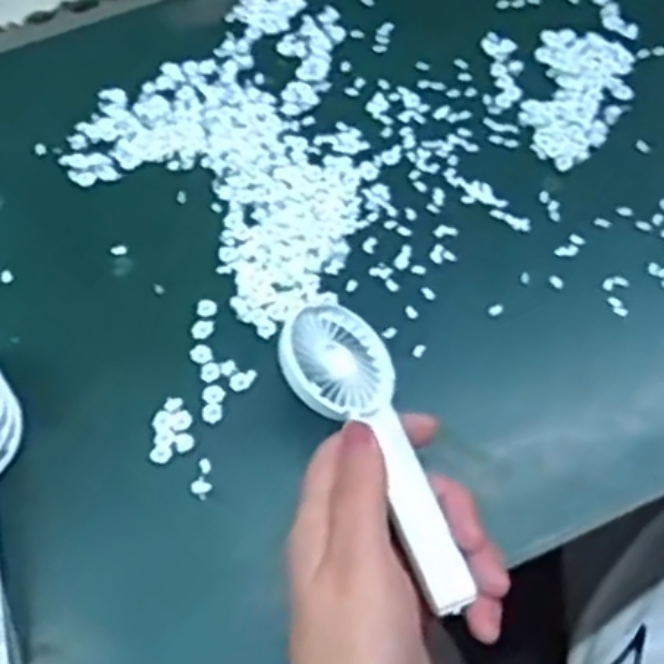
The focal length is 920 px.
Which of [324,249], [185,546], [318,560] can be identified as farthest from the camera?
[324,249]

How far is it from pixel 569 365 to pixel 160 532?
0.721 feet

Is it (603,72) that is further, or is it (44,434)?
(603,72)

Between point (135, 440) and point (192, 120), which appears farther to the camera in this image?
point (192, 120)

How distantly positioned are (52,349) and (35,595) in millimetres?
118

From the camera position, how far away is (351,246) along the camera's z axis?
1.640ft

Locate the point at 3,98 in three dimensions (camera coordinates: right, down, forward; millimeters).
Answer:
(-200, -142, 547)

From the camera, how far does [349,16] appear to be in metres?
0.566

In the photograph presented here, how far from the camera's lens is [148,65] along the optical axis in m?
0.552

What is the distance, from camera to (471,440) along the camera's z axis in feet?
1.519

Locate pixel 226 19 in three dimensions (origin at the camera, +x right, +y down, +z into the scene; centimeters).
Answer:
(-6.7, -19.9, 56.8)

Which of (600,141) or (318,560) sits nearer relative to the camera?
(318,560)

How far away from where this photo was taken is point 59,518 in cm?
44.2

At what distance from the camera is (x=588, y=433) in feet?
1.531

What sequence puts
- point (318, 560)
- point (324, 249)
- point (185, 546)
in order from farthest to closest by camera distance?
point (324, 249) > point (185, 546) > point (318, 560)

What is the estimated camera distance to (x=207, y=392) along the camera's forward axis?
46.5cm

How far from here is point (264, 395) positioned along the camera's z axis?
468 millimetres

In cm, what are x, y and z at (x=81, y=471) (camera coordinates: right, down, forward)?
(-11.9, 6.5, 44.8)

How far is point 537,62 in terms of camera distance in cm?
54.8

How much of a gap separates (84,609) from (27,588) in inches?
1.09

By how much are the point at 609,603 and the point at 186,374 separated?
32.8 cm

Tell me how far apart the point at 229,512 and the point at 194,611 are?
4.6 centimetres

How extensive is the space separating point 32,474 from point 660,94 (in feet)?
1.351
